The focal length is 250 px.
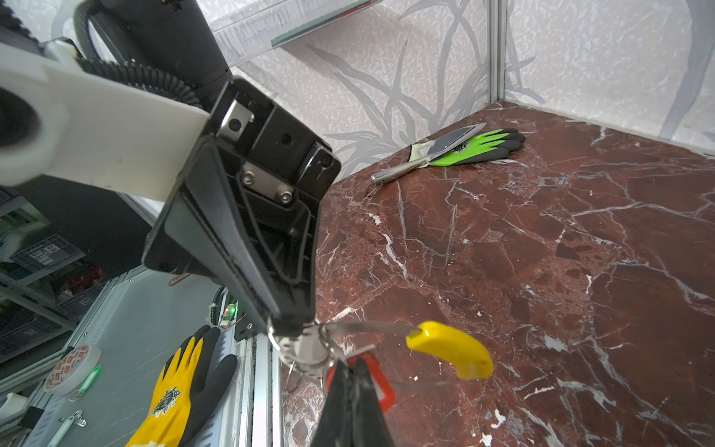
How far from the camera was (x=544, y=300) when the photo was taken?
0.315 metres

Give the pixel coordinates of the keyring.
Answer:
(449,348)

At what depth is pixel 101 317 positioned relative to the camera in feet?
2.167

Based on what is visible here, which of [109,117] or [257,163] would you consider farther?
[257,163]

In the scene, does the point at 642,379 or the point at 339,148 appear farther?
the point at 339,148

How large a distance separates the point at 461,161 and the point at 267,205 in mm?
537

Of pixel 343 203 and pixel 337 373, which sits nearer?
pixel 337 373

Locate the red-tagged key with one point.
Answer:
(383,390)

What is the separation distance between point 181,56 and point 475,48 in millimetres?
776

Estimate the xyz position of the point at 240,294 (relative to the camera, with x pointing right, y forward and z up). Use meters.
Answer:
(-0.037, 0.087, -0.022)

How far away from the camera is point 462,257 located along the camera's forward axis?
40.2 centimetres

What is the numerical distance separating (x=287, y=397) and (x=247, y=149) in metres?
0.336

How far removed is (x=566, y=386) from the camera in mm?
254

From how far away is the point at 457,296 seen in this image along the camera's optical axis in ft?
1.177

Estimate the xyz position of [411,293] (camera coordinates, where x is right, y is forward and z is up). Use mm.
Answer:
(98, 388, -98)

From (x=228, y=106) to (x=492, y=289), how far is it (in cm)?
36.9

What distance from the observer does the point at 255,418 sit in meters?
0.342

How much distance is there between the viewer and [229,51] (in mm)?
557

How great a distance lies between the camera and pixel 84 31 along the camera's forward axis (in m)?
0.137
